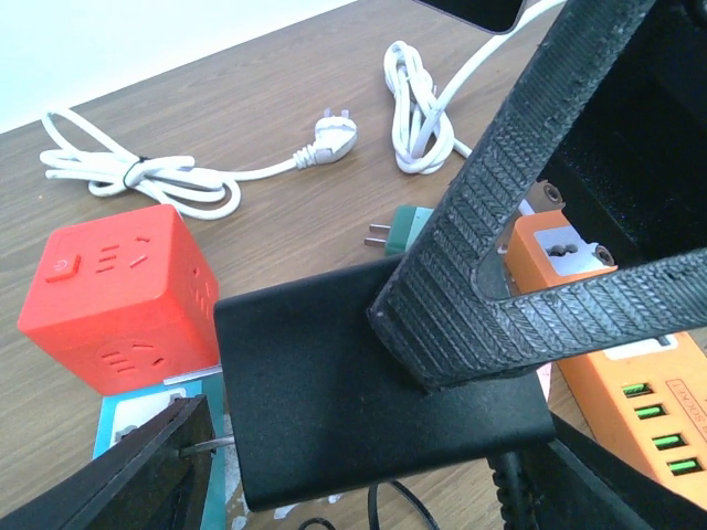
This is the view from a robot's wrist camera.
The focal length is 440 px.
Need the camera-distance difference: the small green plug at (403, 226) minus the surface at (518, 88). (Unit: millimeters) Depth difference is 205 millimeters.
From where this photo was taken, how far away is the adapter at (331, 398)? (Unit: millimeters) It's roughly 66 millimeters from the lens.
In this picture, how far from the camera is the surface at (69, 139)? (Unit: millimeters) I'd estimate 428 millimeters.
depth of the surface at (57, 458)
(Unit: millimeters) It's roughly 222 millimeters from the lens.
From where the camera stands, is the surface at (664, 200) or the surface at (327, 361) closer? I'd say the surface at (327, 361).
Which is further off, the surface at (83, 336) or the surface at (248, 474)? The surface at (83, 336), I'd say.
Can you estimate how far the small green plug at (403, 226) is from the surface at (69, 139)? (Unit: millimeters) I get 369 millimeters.
Give me the direct distance from the adapter at (331, 398) to the surface at (248, 474). (Unit: millimeters) They're about 18 millimeters apart.
